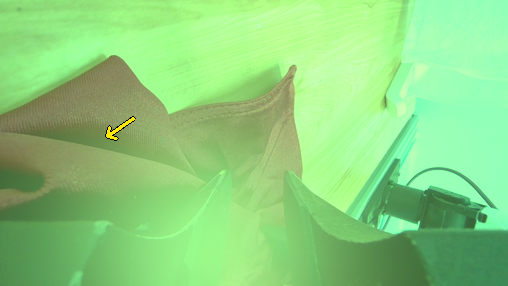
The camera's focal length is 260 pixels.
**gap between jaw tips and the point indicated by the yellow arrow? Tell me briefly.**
The fingertips are 80 millimeters from the point indicated by the yellow arrow.

